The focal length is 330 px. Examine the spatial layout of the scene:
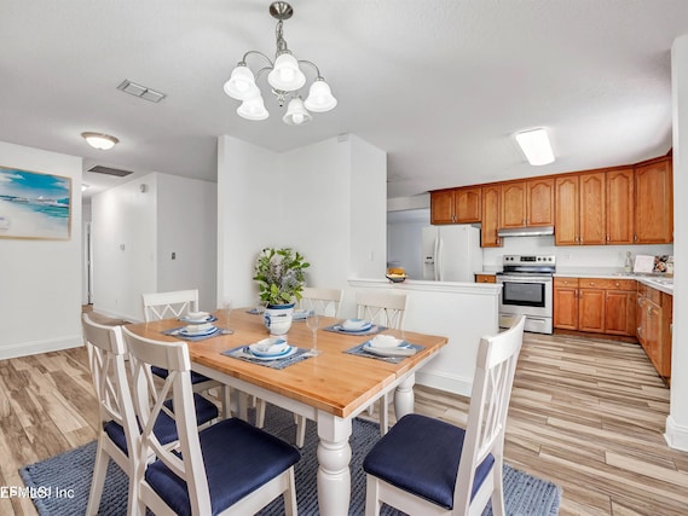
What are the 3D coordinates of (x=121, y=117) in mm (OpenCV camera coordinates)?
(-1962, -1233, 2846)

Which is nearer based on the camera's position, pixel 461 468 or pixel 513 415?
pixel 461 468

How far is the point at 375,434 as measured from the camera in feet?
6.99

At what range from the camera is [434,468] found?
110 cm

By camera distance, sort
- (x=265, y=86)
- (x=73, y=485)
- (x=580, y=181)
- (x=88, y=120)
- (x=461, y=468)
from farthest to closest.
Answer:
(x=580, y=181) > (x=88, y=120) > (x=265, y=86) > (x=73, y=485) > (x=461, y=468)

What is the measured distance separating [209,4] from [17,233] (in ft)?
11.9

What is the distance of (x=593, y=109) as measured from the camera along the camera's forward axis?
2.81 meters

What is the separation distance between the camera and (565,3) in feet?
5.41

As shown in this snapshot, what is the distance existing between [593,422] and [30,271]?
547 cm

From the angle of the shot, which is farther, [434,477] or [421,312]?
[421,312]

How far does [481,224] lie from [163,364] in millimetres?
5466

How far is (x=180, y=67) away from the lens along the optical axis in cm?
210

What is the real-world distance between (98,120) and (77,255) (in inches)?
76.8

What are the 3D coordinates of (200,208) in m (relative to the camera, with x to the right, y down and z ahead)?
(-2.41, -0.83, 5.47)

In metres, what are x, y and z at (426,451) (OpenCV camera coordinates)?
(0.28, 0.67, 1.18)

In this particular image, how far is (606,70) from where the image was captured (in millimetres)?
2240

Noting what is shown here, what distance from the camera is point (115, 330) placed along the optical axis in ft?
3.41

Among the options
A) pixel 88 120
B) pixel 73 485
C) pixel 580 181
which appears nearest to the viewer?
pixel 73 485

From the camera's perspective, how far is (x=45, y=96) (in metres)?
2.43

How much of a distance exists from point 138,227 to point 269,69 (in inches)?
165

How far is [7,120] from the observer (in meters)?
2.84

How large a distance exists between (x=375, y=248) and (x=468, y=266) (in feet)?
6.86

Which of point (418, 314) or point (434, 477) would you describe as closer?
point (434, 477)
